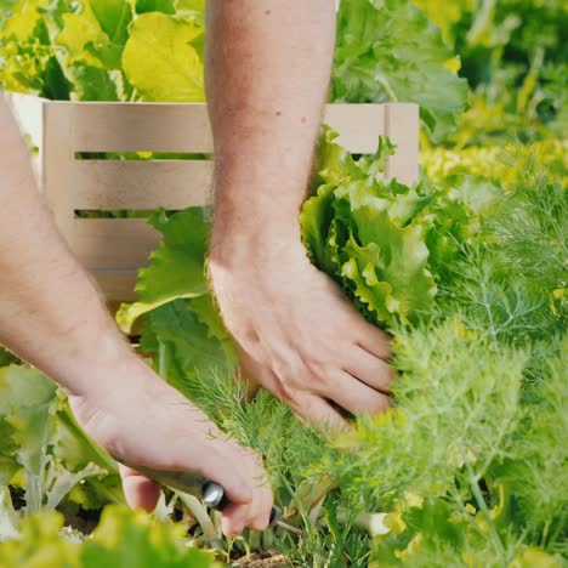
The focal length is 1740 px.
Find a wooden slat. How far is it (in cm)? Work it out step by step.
Pixel: (192, 126)
Edge pixels: (49, 104), (381, 126)
Size in the image = sqrt((381 - 49)^2 + (126 - 104)^2) = 333 px
Physical size: about 32.1 cm
Distance from the camera = focal length * physical size / size in the image = 1740 * 32.1 / 333 = 167.7 cm
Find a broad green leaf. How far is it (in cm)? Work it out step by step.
Pixel: (171, 265)
Edge pixels: (126, 331), (202, 210)
Size in the image = sqrt((202 - 126)^2 + (331 - 210)^2) = 143 px
Physical size: about 13.0 cm
Distance from the camera = focal length * physical size / size in the image = 1740 * 13.0 / 143 = 158.2 cm
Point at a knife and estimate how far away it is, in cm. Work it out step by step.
Pixel: (196, 488)
Edge pixels: (135, 466), (278, 517)
Size in the image = sqrt((278 - 135)^2 + (517 - 466)^2) = 152 px
Physical size: about 11.2 cm
Distance from the camera = focal length * physical size / size in the image = 1740 * 11.2 / 152 = 128.2 cm
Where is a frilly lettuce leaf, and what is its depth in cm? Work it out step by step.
Pixel: (370, 234)
Edge pixels: (327, 132), (407, 322)
Size in the image = sqrt((407 - 327)^2 + (322 - 132)^2) = 206 px
Physical size: about 16.2 cm
Distance from the camera = focal length * physical size / size in the image = 1740 * 16.2 / 206 = 136.8 cm
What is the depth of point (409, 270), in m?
1.346
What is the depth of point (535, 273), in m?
1.339
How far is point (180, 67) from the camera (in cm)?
171.8
